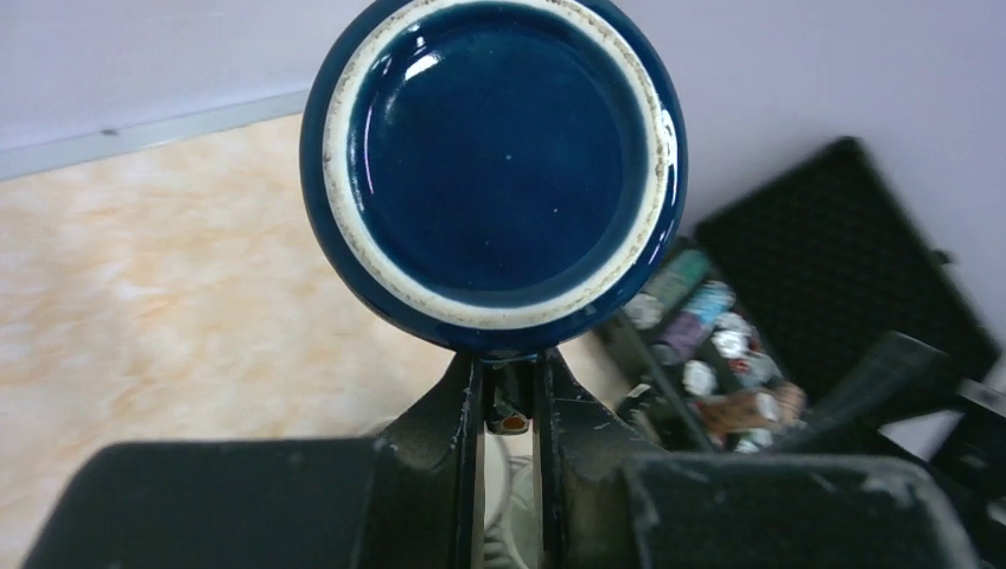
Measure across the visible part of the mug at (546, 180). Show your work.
True span ≈ 7.8 cm
Opposite edges: (301, 180), (685, 180)
Span in the image = 685 − 301 = 384 px
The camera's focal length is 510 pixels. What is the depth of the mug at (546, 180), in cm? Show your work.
Distance = focal length × true span / span in the image = 510 × 7.8 / 384 = 10.4 cm
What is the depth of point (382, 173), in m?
0.103
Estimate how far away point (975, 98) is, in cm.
49.4
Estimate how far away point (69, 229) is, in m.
0.354
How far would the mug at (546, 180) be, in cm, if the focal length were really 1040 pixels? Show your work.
Distance = focal length × true span / span in the image = 1040 × 7.8 / 384 = 21.1 cm
